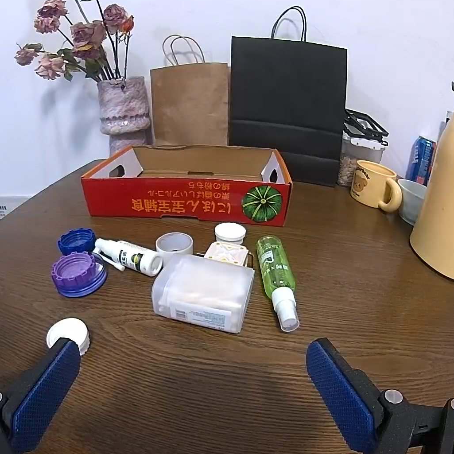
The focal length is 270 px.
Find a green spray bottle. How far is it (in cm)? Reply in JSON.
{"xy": [277, 279], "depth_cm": 25.8}
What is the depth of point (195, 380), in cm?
20.2
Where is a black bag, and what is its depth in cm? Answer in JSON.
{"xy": [287, 87], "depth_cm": 45.8}
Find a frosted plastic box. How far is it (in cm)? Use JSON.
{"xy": [201, 291], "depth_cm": 23.1}
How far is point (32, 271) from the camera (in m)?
0.32
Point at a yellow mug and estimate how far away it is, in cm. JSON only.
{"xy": [374, 187], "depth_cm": 44.0}
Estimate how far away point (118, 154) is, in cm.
51.3
